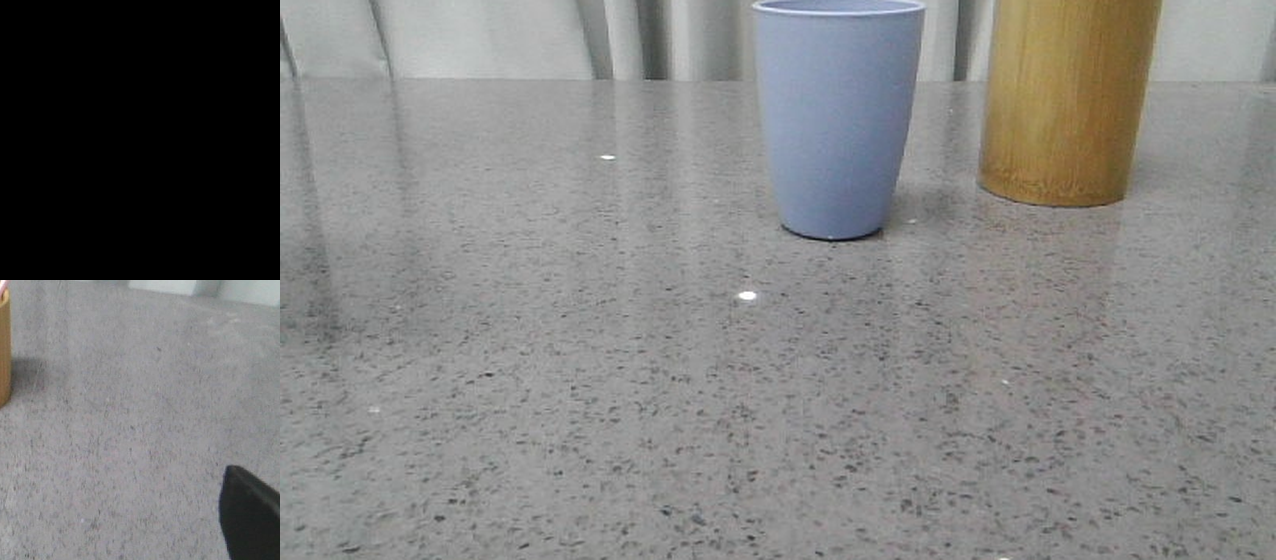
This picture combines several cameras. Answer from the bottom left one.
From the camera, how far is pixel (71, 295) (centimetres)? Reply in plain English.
Looking through the camera, pixel (71, 295) is about 65.2 cm away.
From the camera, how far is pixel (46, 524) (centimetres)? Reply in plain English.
Looking through the camera, pixel (46, 524) is about 34.9 cm away.
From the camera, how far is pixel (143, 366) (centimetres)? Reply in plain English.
Looking through the camera, pixel (143, 366) is about 54.9 cm away.
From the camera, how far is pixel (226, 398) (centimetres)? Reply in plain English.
Looking through the camera, pixel (226, 398) is about 53.2 cm away.
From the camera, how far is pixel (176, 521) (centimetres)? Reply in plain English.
Looking through the camera, pixel (176, 521) is about 38.2 cm away.
